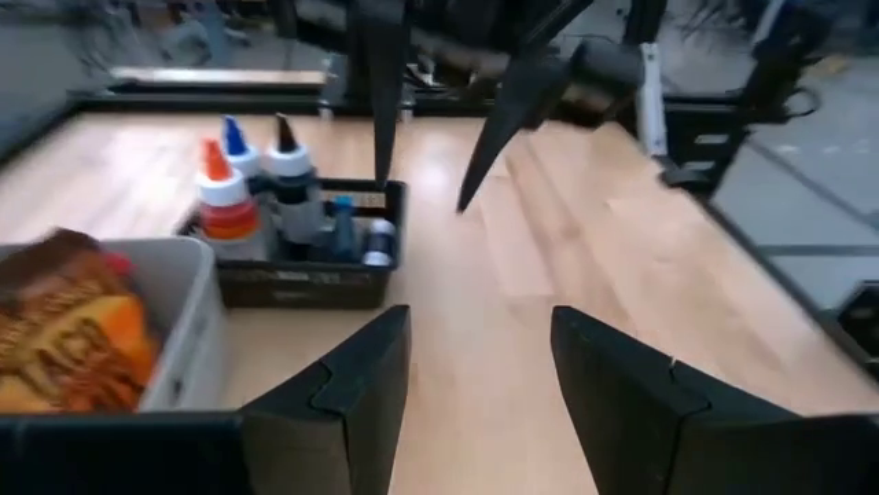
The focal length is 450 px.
Input: Which direction, right or left, would a robot push the small brown packet to get it to the black basket near (261, 283)?
Output: right
Input: With respect to the white cap near (289, 164), is the small brown packet on the right or the left as seen in the photo?
Output: left
Input: does moving the small brown packet to the white cap near (289, 164) mean bringing it closer to the camera or farther from the camera?
Output: farther
Input: Tell me whether the black basket near (261, 283) has to head closer to the camera or farther from the camera to reach the small brown packet.
Output: closer
